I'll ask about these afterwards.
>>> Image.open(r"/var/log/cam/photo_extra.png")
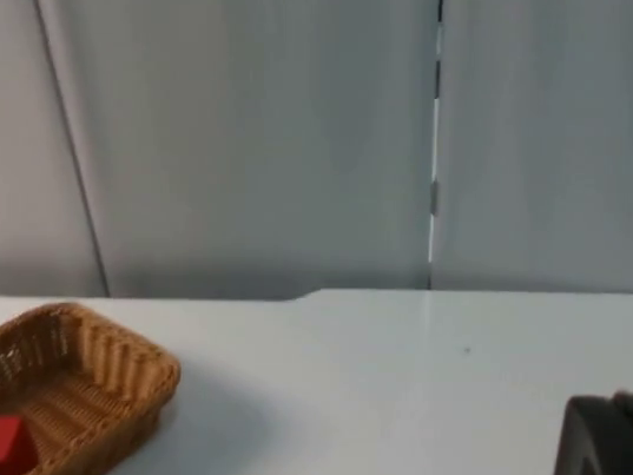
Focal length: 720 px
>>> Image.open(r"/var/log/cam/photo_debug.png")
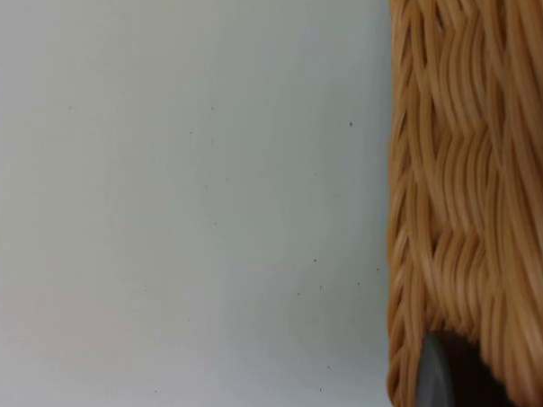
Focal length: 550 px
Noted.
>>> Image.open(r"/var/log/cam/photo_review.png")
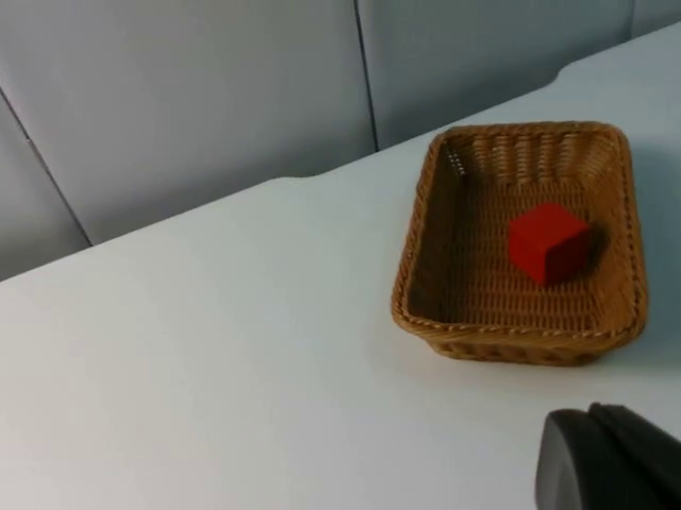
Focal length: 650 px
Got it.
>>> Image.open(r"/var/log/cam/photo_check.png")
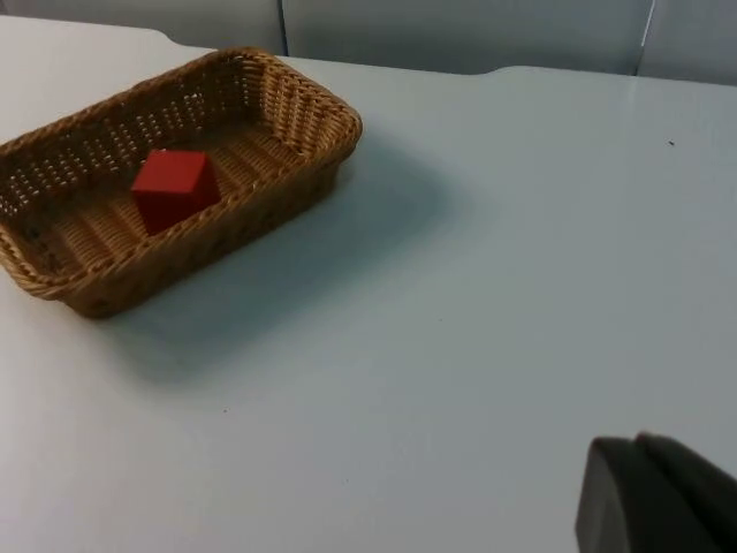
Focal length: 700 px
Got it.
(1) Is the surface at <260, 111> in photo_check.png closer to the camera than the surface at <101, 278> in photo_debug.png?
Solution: no
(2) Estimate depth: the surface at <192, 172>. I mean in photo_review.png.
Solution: 32.6 inches
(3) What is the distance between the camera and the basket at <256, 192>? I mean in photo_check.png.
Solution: 20.8 inches
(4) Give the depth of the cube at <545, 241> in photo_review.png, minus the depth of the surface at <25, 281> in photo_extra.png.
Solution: -13.5 inches
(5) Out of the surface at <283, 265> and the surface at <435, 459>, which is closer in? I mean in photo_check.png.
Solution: the surface at <435, 459>
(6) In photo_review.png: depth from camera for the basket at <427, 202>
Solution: 25.2 inches
